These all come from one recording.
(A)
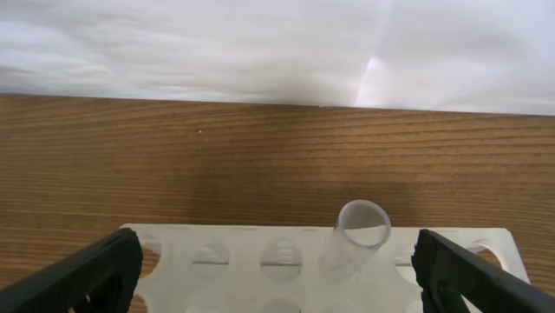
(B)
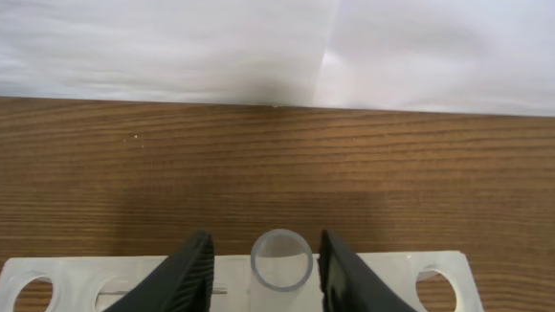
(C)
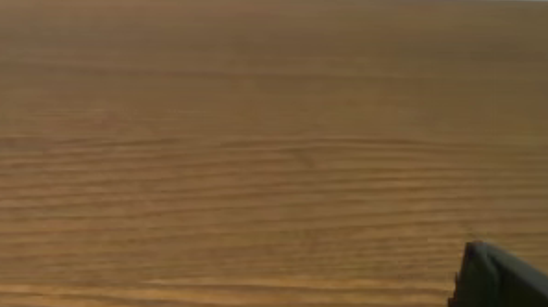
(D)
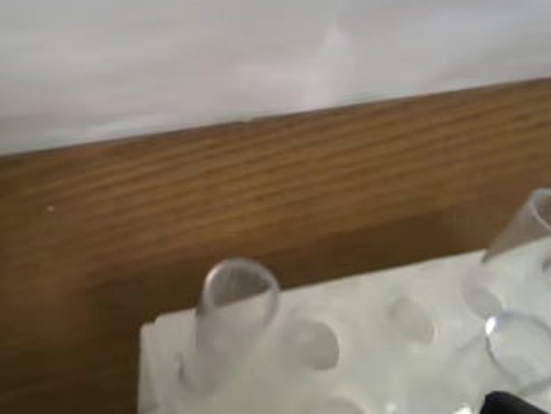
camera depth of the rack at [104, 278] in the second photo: 11.1 cm.
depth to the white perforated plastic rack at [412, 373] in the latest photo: 16.5 cm.
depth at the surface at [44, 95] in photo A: 30.8 cm.
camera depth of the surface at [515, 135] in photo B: 27.1 cm.
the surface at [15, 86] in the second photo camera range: 26.5 cm.
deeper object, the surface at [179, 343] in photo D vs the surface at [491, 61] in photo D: The surface at [491, 61] in photo D.
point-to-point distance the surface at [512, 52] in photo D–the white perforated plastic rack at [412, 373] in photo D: 26.7 cm.
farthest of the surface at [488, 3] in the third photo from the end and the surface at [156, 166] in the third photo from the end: The surface at [156, 166] in the third photo from the end.
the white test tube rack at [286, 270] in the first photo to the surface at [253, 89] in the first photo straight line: 19.1 cm.
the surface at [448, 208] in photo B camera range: 23.5 cm.
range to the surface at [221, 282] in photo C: 32.1 cm.
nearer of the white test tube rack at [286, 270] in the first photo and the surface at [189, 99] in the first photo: The white test tube rack at [286, 270] in the first photo.
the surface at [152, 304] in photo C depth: 30.1 cm.
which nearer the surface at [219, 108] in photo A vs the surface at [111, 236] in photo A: The surface at [111, 236] in photo A.
